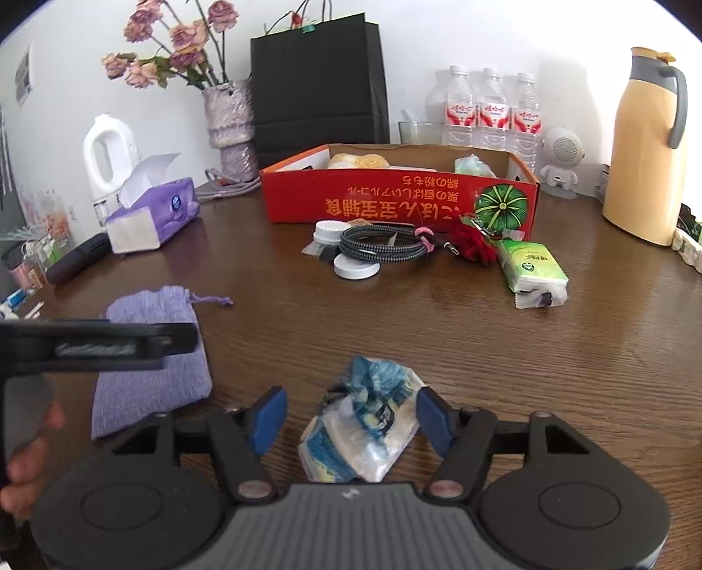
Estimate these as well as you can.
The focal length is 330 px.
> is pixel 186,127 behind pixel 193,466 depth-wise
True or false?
True
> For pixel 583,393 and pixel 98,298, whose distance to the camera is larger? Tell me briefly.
From the camera's viewpoint, the farther of pixel 583,393 and pixel 98,298 is pixel 98,298.
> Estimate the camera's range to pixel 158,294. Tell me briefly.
Pixel 158,294 has a depth from the camera of 25.7 centimetres.
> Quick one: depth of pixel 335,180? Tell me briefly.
The depth of pixel 335,180 is 34.5 centimetres.
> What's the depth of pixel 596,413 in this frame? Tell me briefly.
From the lens, pixel 596,413 is about 14.7 centimetres away.
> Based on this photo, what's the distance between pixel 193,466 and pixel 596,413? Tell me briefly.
The straight-line distance between pixel 193,466 and pixel 596,413 is 22.6 centimetres.
